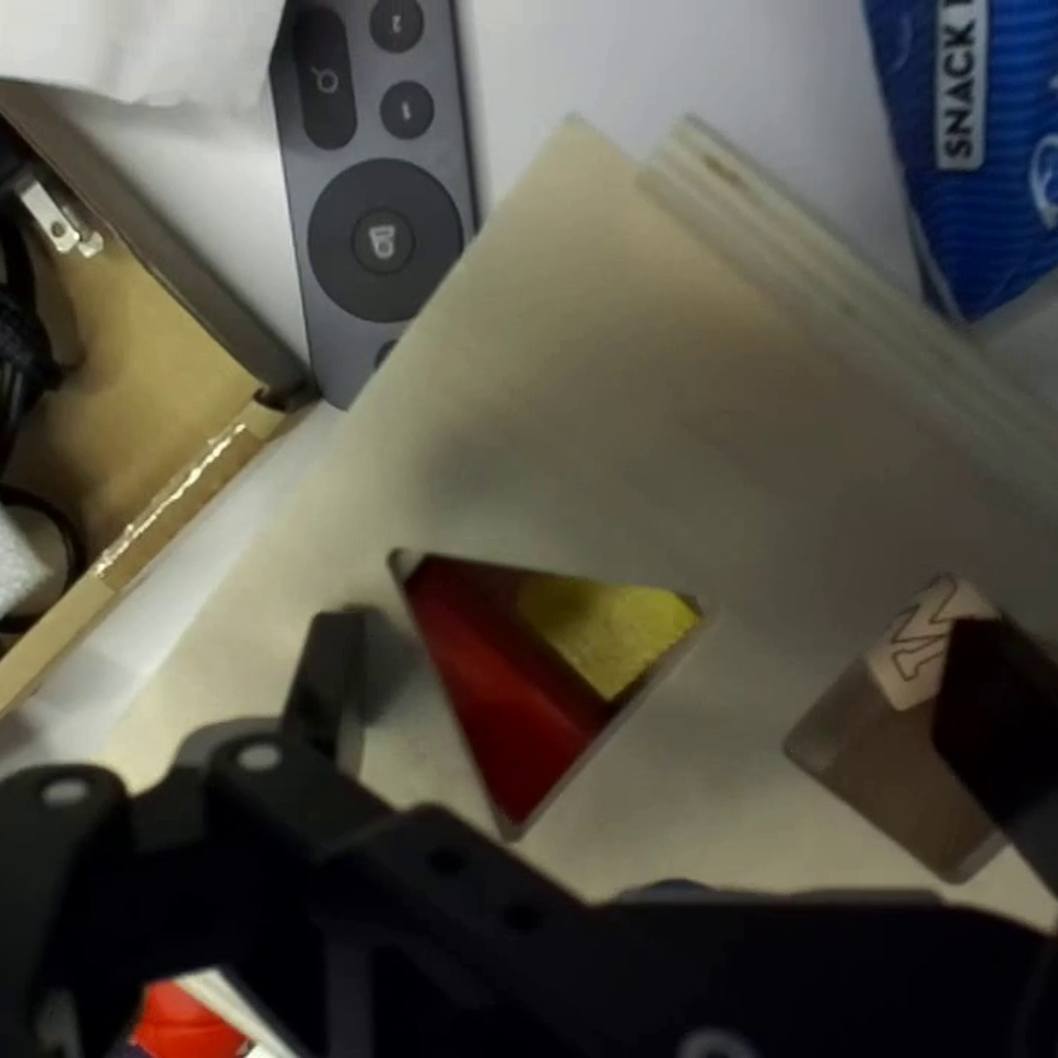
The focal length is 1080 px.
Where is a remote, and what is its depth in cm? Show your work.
Location: (362, 75)
Opposite edges: (290, 207), (470, 187)
Apparent span = √((470 − 290)² + (207 − 187)²) = 181 px
Actual span ≈ 4.5 cm
Distance = focal length × actual span / apparent span = 1080 × 4.5 / 181 = 26.9 cm
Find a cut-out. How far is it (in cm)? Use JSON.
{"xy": [551, 644], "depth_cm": 16.5}
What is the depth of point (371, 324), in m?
0.28
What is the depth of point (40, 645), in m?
0.26
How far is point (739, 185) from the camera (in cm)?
13.2
